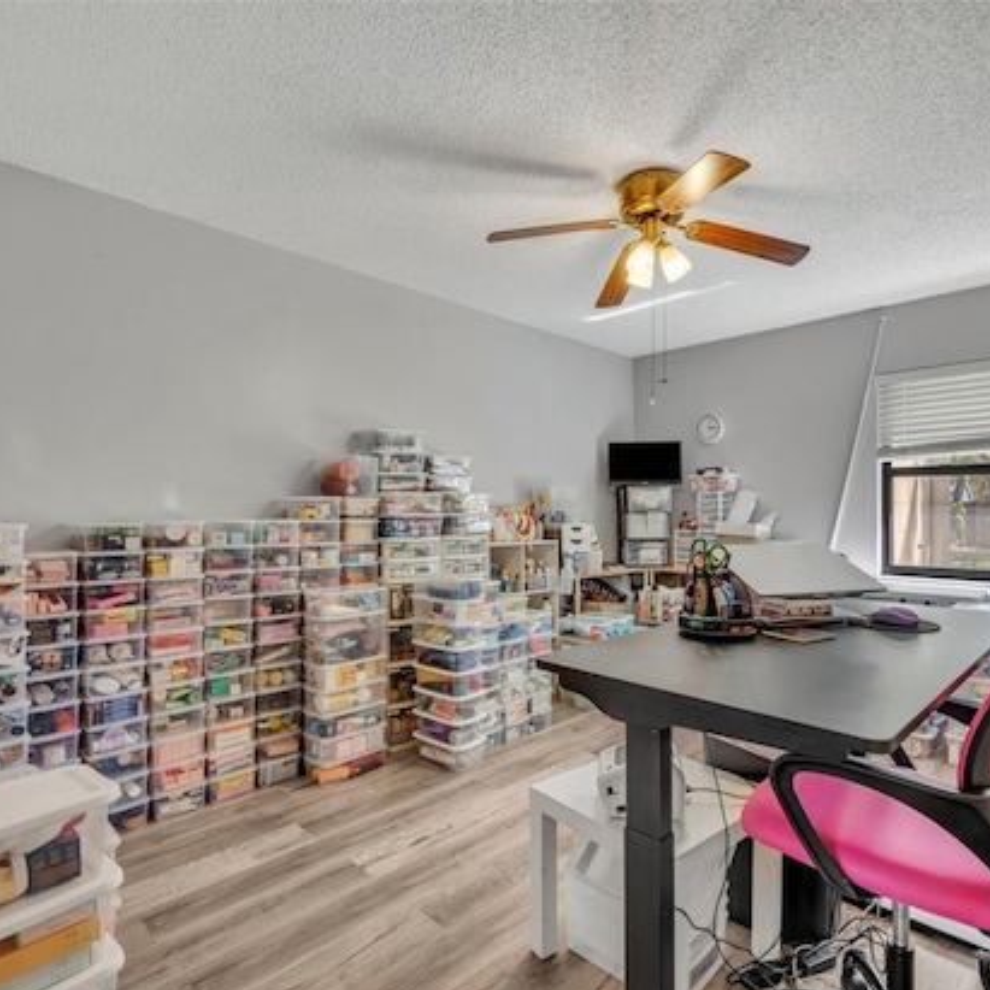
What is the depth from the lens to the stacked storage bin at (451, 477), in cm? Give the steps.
Opposite edges: (425, 477), (474, 477)
Real size across the line of sight ~ 28.8 cm
Size in the image = 474 - 425 = 49 px
Focal length ~ 640 px
Depth = focal length * real size / size in the image = 640 * 28.8 / 49 = 376.2 cm
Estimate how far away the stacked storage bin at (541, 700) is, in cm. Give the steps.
Opposite edges: (536, 666), (536, 733)
Real size across the line of sight ~ 38.9 cm
Size in the image = 733 - 666 = 67 px
Depth = focal length * real size / size in the image = 640 * 38.9 / 67 = 371.6 cm
